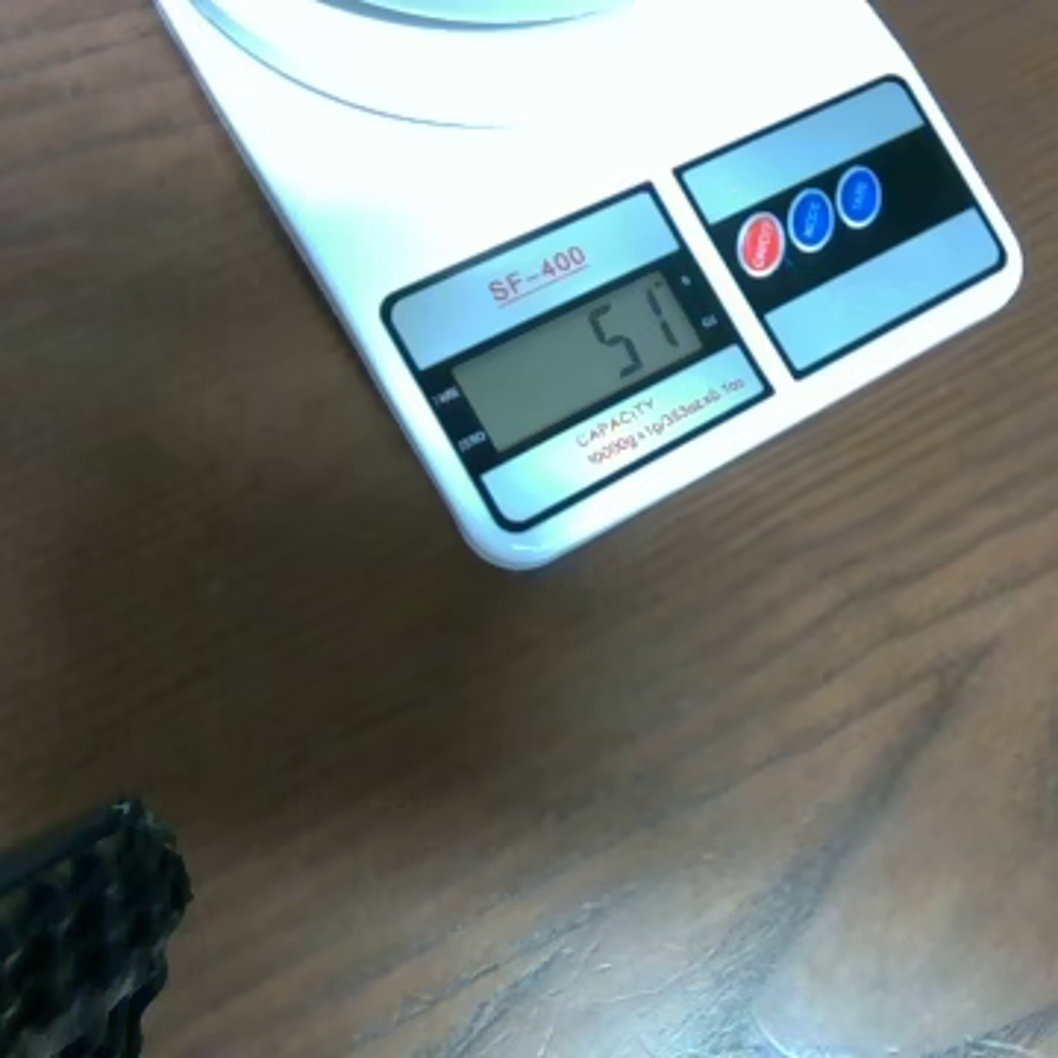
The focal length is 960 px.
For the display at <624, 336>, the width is 0.8 in.
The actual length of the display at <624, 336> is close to 2.0 in.
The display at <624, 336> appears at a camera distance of 8.0 in.
